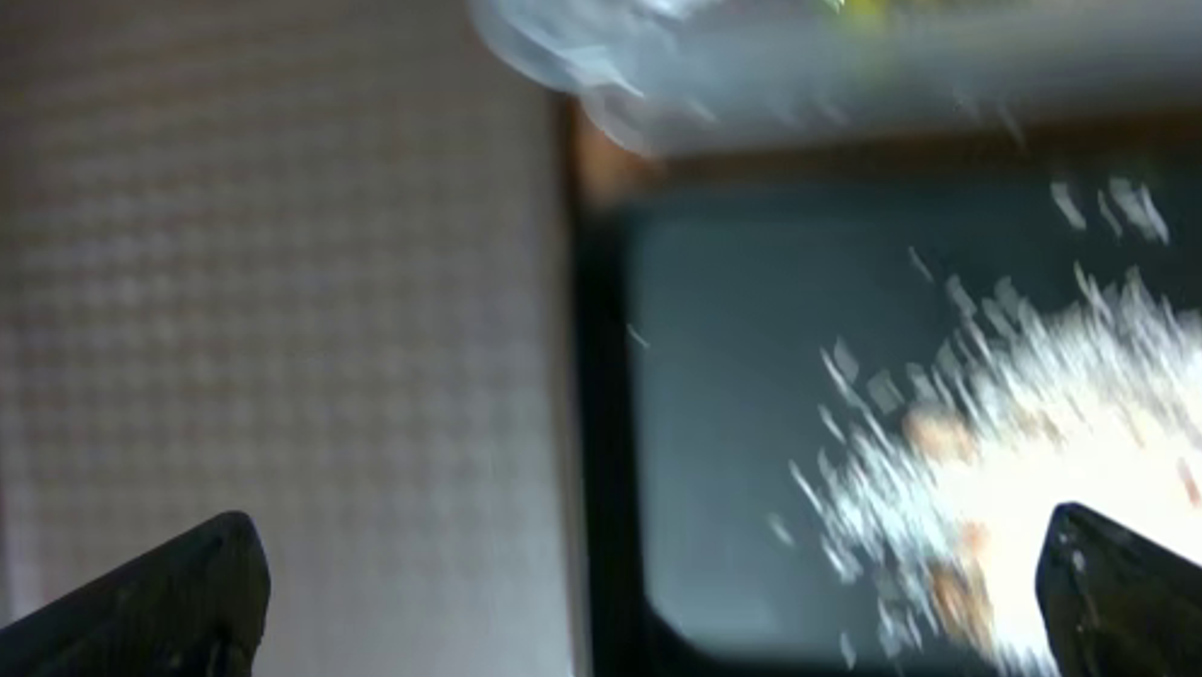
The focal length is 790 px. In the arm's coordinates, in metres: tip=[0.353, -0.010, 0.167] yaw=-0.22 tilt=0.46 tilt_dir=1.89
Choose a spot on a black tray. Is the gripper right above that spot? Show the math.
Black tray: pixel (736, 274)
Where the gripper would land: (766, 374)
Gap right in the image: about -0.011 m
Gap up in the image: about 0.034 m
Image right, in the arm's axes = (cos(yaw), sin(yaw)) = (cos(-0.22), sin(-0.22)) = (0.976, -0.218)
Image up, in the arm's axes = (-sin(yaw), cos(yaw)) = (0.218, 0.976)
Move = gap right * image right + gap up * image up = -0.011 * (0.976, -0.218) + 0.034 * (0.218, 0.976) = (-0.003, 0.036) m
Target = tip + move = (0.353, -0.010) + (-0.003, 0.036) = (0.350, 0.026) m
Length of the move = sqrt((-0.003)^2 + 0.036^2) = 0.036 m
Lined up (within 0.02 m)? 0.036 >= 0.02, so no
